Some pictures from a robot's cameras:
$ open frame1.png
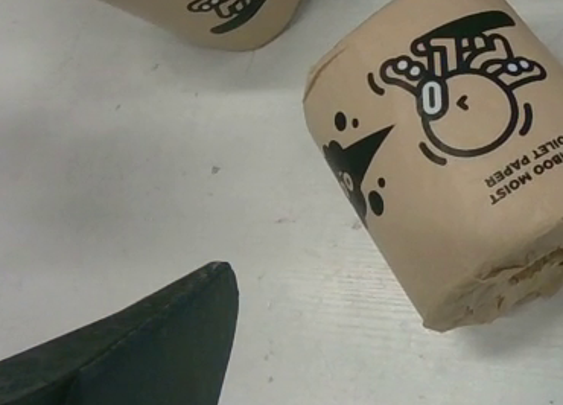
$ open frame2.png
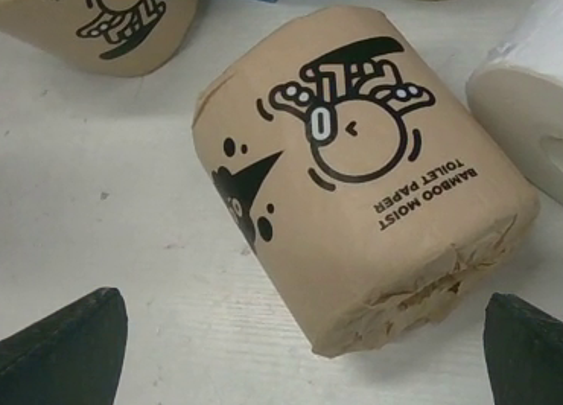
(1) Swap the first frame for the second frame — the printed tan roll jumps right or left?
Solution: left
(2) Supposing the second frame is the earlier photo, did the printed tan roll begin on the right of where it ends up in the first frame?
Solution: no
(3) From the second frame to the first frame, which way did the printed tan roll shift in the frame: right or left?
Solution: right
